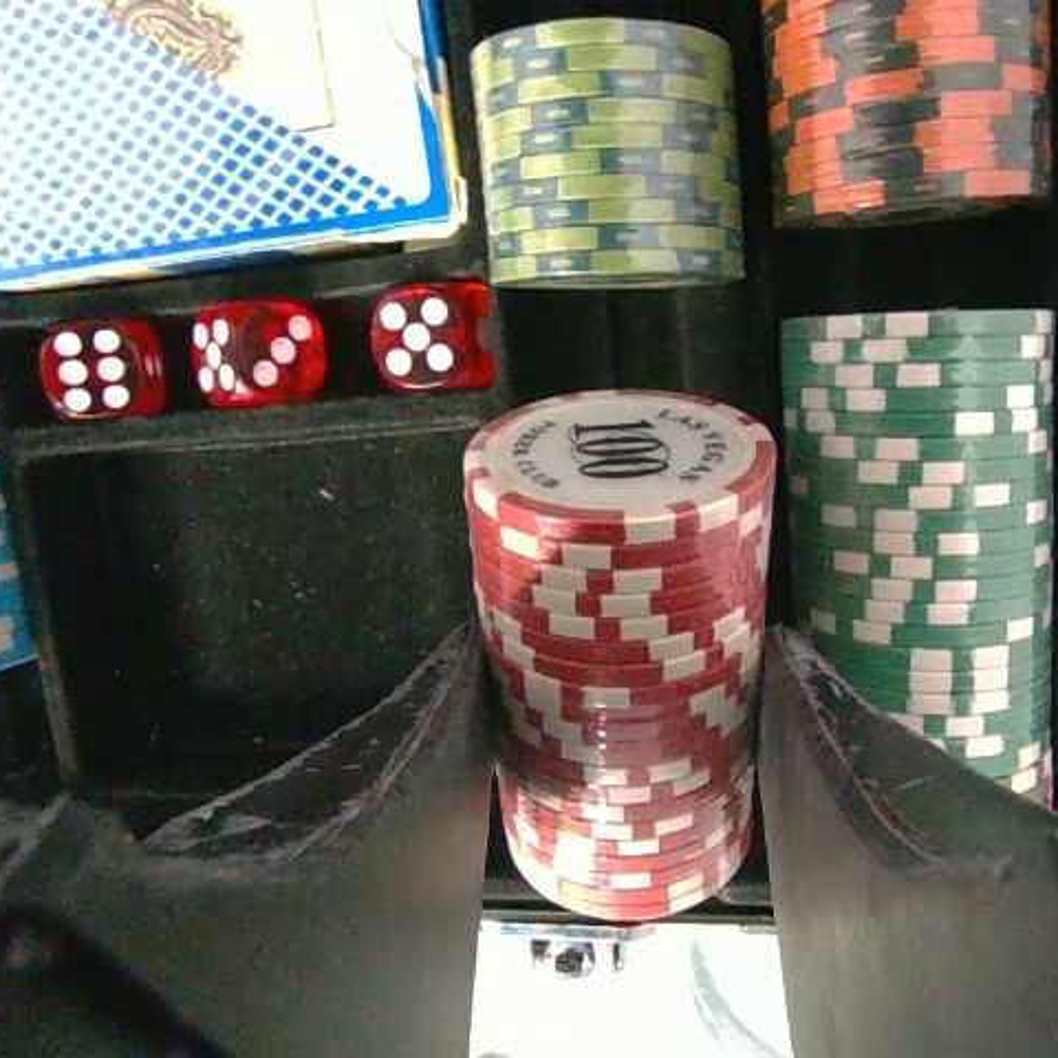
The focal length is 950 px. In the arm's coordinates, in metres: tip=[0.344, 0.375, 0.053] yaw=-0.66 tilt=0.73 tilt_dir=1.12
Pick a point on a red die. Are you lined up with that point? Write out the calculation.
Red die: at (433, 325)
Spot straight below the gripper: (627, 644)
Error right in the picture ≈ -0.035 m
Error up in the picture ≈ 0.050 m
Picture right, in the arm's axes = (cos(yaw), sin(yaw)) = (cos(-0.66), sin(-0.66)) = (0.790, -0.613)
Picture up, in the arm's axes = (-sin(yaw), cos(yaw)) = (0.613, 0.790)
Move = error right × picture right + error up × picture up = -0.035 × (0.790, -0.613) + 0.050 × (0.613, 0.790) = (0.003, 0.061) m
Goal = tip + move = (0.344, 0.375) + (0.003, 0.061) = (0.347, 0.436) m
Distance to move = √(0.003² + 0.061²) = 0.061 m
Lined up (within 0.02 m)? 0.061 ≥ 0.02, so no
